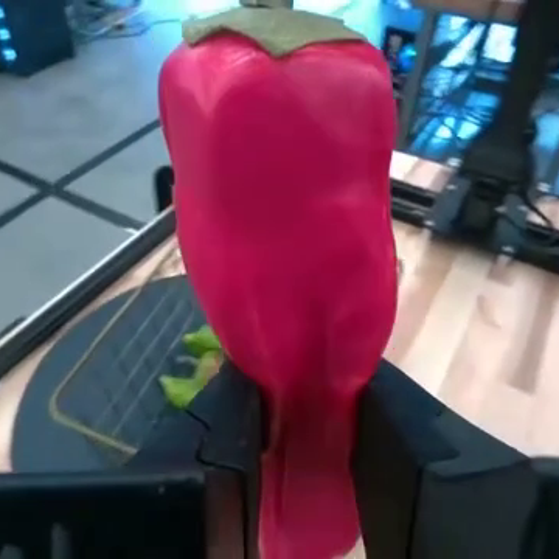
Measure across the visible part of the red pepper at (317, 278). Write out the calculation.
Actual size: about 3.5 cm
Edges: (191, 280), (396, 278)
Size in the image = sqrt((396 - 191)^2 + (280 - 278)^2) = 205 px
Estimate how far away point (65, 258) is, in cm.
194.9
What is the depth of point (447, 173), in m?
0.836
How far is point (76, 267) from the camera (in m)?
1.911
